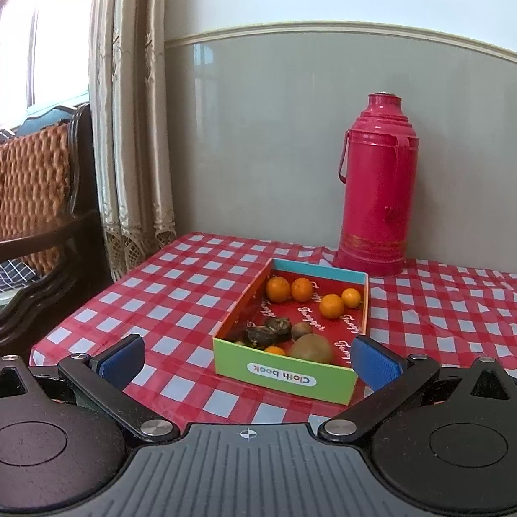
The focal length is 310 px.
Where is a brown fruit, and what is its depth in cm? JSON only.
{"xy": [312, 347], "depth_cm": 35.0}
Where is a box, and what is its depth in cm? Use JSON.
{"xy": [310, 379], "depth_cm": 31.3}
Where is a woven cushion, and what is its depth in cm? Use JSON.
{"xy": [35, 194], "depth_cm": 82.9}
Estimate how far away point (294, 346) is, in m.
0.359
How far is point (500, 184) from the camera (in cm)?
55.0
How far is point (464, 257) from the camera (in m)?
0.647
